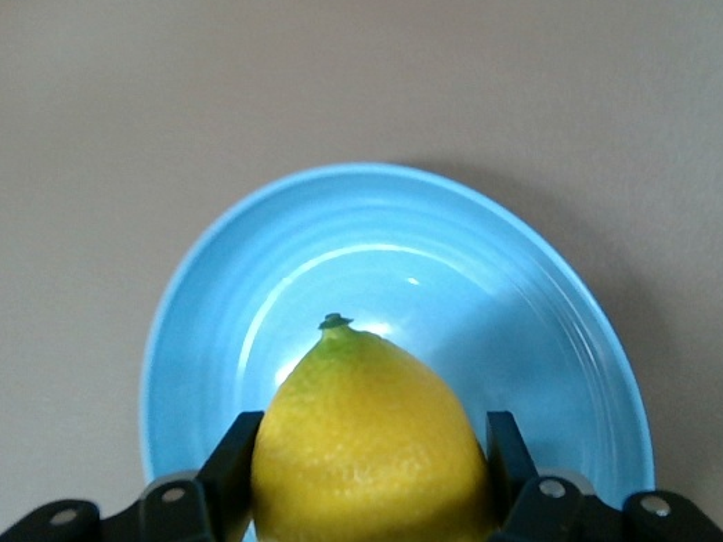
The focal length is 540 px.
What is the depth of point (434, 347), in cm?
19.4
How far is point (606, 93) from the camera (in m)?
0.179
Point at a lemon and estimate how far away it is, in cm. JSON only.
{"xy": [371, 474], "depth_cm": 12.1}
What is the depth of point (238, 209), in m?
0.190
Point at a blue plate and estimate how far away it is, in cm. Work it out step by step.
Location: (389, 246)
Edge pixels: (157, 315), (618, 341)
Span in the image = √((618 − 157)² + (341 − 315)²) = 462 px
Actual span ≈ 16.6 cm
Distance from the camera = focal length × actual span / span in the image = 540 × 16.6 / 462 = 19.4 cm
